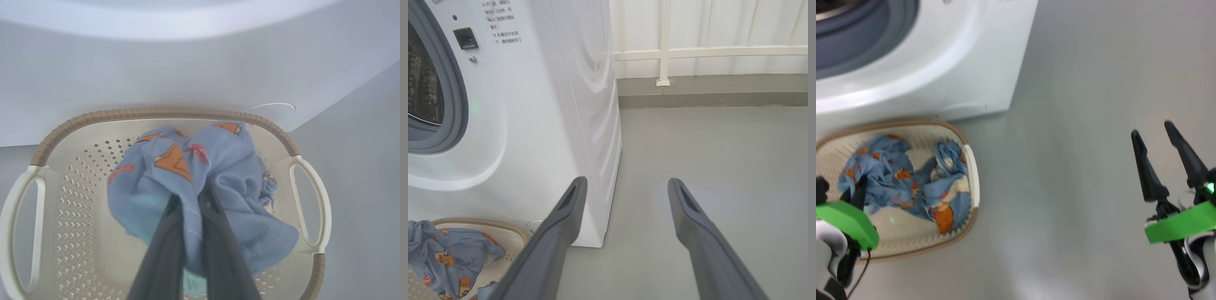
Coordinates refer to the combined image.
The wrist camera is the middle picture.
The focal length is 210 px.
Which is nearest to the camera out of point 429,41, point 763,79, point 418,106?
point 429,41

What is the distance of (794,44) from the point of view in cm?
86.9

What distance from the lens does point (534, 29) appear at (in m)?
0.203

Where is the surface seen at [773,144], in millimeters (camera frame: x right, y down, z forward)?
(592, -20, 702)

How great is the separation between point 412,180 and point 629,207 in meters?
0.483

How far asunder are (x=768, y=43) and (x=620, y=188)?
38.28 inches

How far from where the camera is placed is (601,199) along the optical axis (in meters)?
0.450

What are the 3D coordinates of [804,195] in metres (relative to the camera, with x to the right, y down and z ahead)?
(0.537, 0.123, 0.522)

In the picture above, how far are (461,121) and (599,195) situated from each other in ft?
0.878

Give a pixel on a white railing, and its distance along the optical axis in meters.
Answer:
(729, 51), 0.882 meters

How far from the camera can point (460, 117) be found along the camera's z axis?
0.306m

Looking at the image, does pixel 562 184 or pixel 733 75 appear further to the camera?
pixel 733 75

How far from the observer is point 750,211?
510mm

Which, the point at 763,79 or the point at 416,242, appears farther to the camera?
the point at 763,79

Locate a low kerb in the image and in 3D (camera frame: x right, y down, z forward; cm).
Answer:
(729,93), at (55.7, -25.9, 91.1)

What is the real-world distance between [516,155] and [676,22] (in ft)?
3.154

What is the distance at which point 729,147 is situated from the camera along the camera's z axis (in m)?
0.719

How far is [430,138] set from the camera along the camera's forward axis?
34.8cm

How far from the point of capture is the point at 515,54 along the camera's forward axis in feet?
0.717
